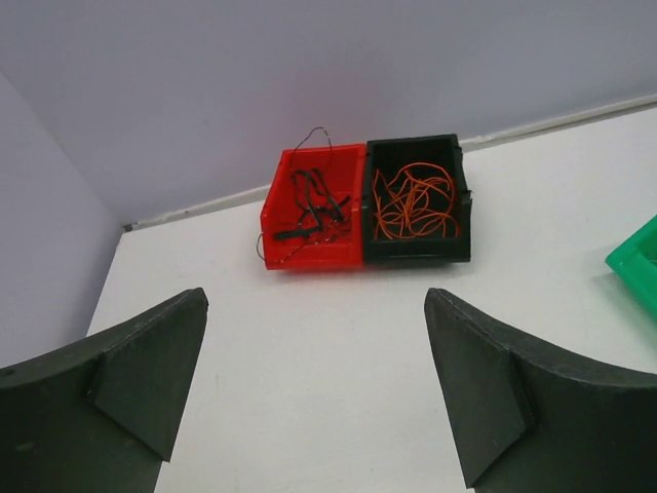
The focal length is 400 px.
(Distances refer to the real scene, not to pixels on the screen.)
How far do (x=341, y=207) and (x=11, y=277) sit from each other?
0.397 meters

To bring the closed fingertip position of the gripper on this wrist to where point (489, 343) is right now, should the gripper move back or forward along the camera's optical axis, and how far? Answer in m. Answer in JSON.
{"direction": "back", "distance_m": 0.057}

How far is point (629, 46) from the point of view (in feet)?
1.917

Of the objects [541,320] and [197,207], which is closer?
[541,320]

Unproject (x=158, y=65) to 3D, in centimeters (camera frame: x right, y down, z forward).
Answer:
(-22.7, -24.5, 52.3)

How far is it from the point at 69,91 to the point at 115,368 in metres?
0.586

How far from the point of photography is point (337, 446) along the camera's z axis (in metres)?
0.356

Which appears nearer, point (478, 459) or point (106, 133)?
point (478, 459)

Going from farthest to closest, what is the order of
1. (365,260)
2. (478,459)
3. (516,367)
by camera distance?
(365,260) → (478,459) → (516,367)

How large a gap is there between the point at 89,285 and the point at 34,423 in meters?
0.589

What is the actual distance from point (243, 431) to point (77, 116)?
1.580 ft

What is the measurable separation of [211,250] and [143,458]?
49.4cm

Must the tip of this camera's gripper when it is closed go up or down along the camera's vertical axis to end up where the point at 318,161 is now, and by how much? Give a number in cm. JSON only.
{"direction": "up", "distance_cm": 14.3}

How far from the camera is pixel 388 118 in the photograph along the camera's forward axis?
2.029ft

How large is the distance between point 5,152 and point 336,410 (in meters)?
0.488

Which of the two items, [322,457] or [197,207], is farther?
[197,207]

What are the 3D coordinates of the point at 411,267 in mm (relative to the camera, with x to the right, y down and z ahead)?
(96, 18, 482)

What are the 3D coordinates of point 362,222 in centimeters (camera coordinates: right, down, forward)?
(3.5, -3.4, 45.4)

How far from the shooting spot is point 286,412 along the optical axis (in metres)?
0.387

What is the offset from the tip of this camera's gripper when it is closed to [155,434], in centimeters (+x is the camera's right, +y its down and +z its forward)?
(-4.1, 3.3, -4.2)

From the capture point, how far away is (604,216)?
0.480 m

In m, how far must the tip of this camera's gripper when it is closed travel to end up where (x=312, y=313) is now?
0.319

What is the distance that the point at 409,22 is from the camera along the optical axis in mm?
525

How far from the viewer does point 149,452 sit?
10.4 cm

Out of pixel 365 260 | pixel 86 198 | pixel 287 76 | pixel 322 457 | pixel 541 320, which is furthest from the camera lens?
pixel 86 198

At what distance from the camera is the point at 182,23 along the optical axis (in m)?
0.492

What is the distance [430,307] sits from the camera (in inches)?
5.91
